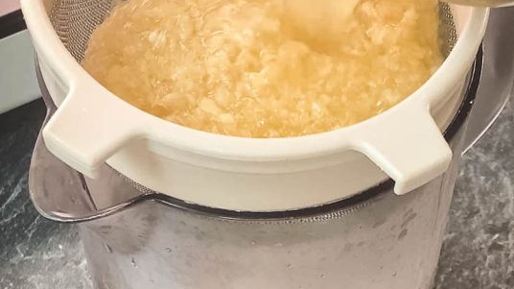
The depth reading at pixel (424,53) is 44.0 centimeters.
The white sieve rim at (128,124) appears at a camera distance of 35.8 centimeters.
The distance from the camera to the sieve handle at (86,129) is 35.6 centimeters.
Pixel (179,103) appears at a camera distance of 41.7 centimeters.
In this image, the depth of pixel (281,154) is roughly 35.5 centimeters.
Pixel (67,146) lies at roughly 35.2 centimeters from the camera.
